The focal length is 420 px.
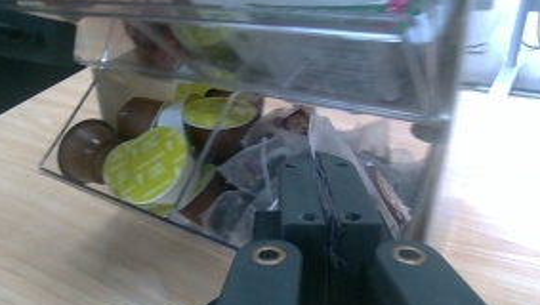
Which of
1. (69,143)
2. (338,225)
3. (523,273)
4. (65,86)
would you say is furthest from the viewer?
(65,86)

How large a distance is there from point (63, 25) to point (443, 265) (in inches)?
9.69

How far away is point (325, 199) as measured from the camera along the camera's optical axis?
0.09 meters

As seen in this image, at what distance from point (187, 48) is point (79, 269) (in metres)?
0.20

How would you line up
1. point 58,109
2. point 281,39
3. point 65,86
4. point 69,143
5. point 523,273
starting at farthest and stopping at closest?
point 65,86 > point 58,109 > point 69,143 > point 523,273 > point 281,39

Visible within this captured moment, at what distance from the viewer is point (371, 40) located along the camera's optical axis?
0.524 ft

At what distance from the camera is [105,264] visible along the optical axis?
323 millimetres

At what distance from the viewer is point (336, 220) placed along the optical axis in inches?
3.16

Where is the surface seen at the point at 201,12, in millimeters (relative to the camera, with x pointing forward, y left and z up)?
(193, 31, 64)

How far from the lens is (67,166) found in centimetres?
30.4

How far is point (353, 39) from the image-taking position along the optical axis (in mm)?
160

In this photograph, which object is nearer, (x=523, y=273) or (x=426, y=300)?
(x=426, y=300)

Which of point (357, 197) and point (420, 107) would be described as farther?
point (420, 107)

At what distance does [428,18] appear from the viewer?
152 mm

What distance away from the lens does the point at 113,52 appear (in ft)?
0.99

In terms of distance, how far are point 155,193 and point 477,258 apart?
0.22m

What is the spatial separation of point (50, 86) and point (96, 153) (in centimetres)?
41.5

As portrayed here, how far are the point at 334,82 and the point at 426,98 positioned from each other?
43 mm

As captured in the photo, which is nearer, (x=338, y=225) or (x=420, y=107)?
(x=338, y=225)

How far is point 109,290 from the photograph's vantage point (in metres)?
0.30

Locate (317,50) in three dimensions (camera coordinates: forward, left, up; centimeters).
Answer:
(18.3, -2.1, 4.5)

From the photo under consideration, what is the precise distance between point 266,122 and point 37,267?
0.22m

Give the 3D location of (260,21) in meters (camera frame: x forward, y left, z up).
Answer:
(0.177, 0.004, 0.055)
